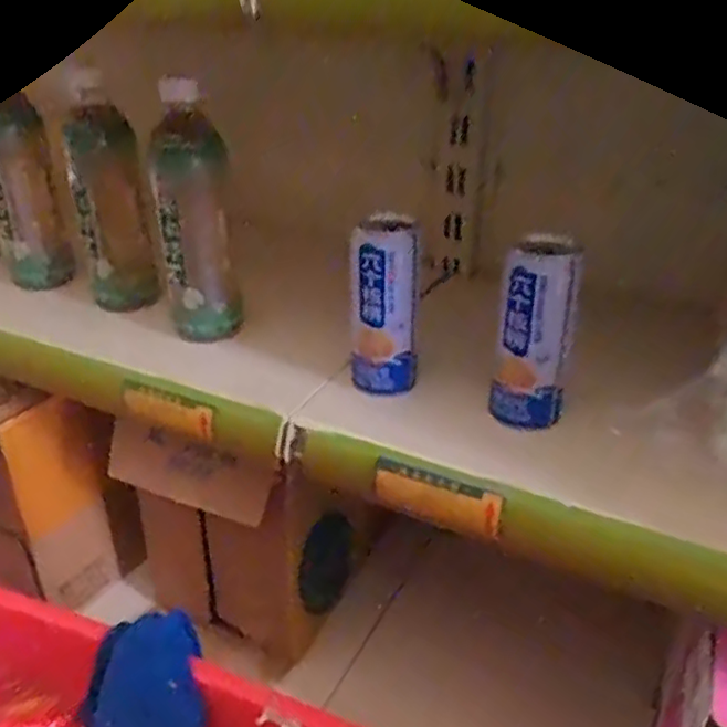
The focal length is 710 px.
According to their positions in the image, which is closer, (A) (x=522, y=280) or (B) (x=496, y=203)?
(A) (x=522, y=280)

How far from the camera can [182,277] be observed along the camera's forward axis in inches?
23.96

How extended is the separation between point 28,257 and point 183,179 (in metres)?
0.254

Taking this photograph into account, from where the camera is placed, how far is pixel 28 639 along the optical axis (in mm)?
664

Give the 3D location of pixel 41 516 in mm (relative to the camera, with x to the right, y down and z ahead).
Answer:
(-351, 167, 779)

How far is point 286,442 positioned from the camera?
1.774ft

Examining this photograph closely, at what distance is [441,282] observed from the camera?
0.854 metres

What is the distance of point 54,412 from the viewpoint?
748 mm

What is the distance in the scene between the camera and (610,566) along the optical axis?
45.9 cm

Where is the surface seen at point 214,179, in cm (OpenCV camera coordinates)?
(-12.1, -15.0, 58.2)

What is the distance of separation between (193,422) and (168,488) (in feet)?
0.486

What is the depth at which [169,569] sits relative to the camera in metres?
0.817

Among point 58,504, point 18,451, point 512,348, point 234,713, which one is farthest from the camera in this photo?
point 58,504

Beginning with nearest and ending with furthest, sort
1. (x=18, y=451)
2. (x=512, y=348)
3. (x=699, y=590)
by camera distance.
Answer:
1. (x=699, y=590)
2. (x=512, y=348)
3. (x=18, y=451)

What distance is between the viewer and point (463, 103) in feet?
2.301

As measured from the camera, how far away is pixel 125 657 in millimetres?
617

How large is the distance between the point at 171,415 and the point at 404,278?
22.7 centimetres

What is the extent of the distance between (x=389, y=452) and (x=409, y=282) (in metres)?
0.124

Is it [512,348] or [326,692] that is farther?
[326,692]

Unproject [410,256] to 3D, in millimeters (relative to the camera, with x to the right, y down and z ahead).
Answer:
(33, -76, 507)

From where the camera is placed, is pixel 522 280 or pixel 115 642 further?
pixel 115 642

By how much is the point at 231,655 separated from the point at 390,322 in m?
0.504

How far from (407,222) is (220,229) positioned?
0.177 m
